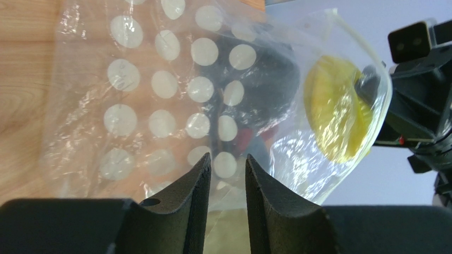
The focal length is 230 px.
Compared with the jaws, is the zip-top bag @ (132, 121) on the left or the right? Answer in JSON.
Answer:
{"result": "left"}
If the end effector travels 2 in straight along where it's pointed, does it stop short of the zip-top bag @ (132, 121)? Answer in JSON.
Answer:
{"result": true}
